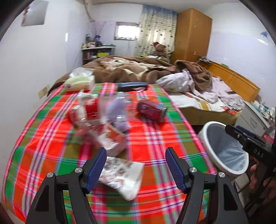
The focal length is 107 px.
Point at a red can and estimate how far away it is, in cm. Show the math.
Location: (151, 110)
Edges: (137, 105), (165, 115)
Span in the image = √((165 - 137)² + (115 - 105)²) = 30 px
True span ≈ 8.7 cm
Depth = focal length × true span / span in the image = 107 × 8.7 / 30 = 31.0 cm
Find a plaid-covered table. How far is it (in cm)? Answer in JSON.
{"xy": [163, 138], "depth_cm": 26.8}
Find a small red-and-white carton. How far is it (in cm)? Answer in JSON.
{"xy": [113, 139], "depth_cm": 20.4}
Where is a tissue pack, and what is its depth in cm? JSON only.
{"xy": [79, 82], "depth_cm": 40.3}
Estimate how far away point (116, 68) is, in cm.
69.4
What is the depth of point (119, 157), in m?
0.210
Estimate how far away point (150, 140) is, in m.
0.257
